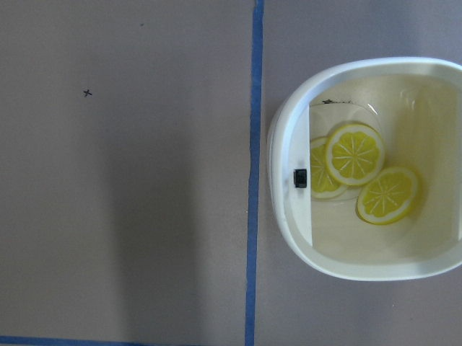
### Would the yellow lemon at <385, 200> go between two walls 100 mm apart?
Yes.

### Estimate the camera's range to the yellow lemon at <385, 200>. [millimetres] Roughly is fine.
302 mm.

